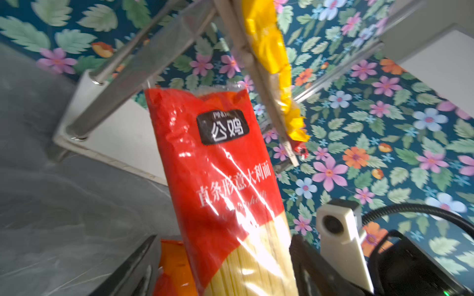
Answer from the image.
- Along the tool's pointing axis, how far past the tip is the long red spaghetti pack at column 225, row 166? No need to be exact.
- 6 centimetres
- In end-effector terms, how much left/right and up/down until the tool tip points at the long red spaghetti pack? No need to be exact.
- Left: 0 centimetres, up: 1 centimetre
